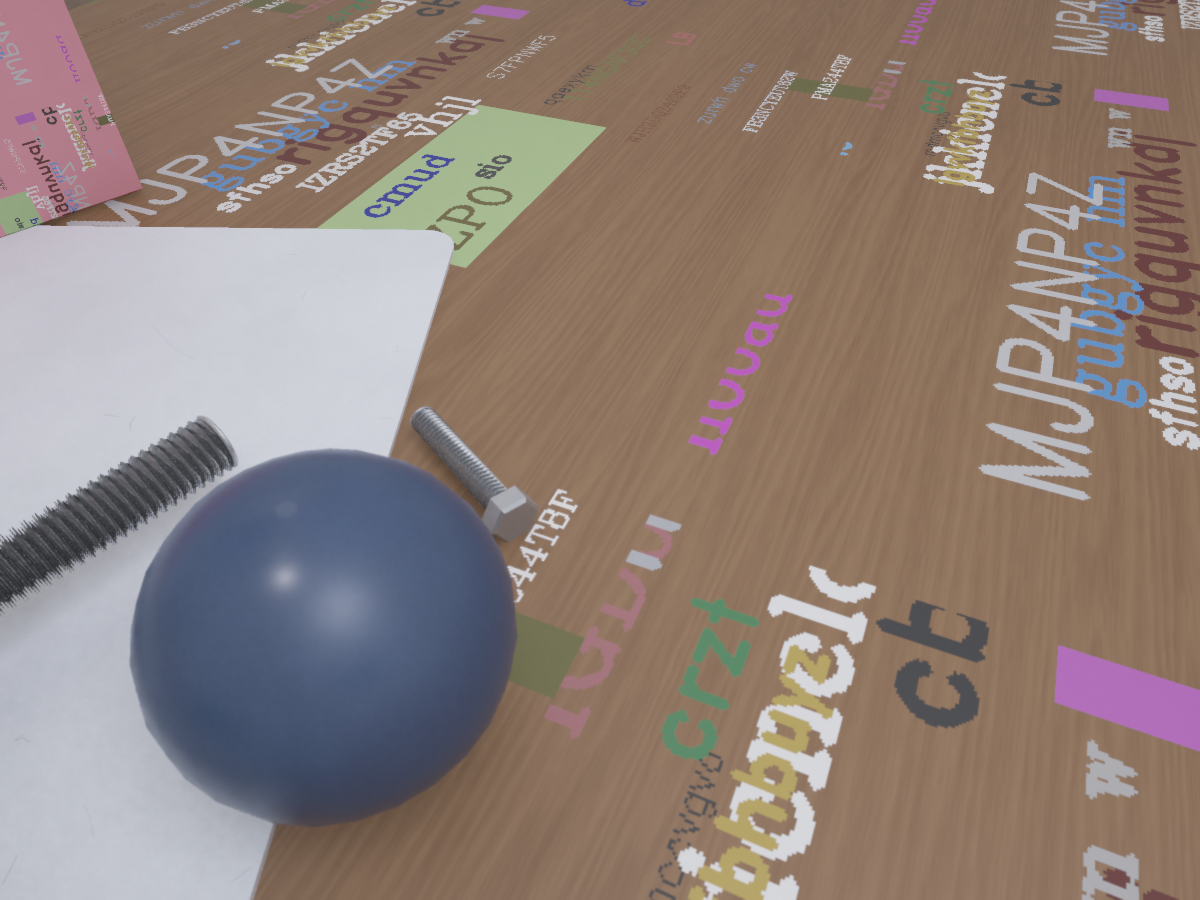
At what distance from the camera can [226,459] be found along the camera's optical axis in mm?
209

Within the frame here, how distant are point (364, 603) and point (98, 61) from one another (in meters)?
0.47

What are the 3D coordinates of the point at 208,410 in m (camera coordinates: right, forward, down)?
(-0.116, 0.251, -0.012)

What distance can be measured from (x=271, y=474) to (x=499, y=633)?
0.154 feet

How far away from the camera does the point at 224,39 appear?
18.91 inches

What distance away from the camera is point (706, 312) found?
0.29m

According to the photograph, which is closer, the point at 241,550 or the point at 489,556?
the point at 241,550

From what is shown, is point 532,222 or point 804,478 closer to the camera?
point 804,478

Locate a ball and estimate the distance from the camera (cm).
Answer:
[323,637], 12.5 cm

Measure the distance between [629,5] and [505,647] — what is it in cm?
47.8

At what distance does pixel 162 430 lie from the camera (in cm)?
24.5

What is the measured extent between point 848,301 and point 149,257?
0.832ft

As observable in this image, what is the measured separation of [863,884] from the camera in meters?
0.16

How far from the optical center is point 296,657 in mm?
123

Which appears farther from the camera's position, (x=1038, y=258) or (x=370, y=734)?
(x=1038, y=258)

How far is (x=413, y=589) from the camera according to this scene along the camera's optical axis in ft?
0.43

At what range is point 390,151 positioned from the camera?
1.234 ft

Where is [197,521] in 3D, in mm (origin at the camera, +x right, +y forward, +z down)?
(-65, 137, 12)
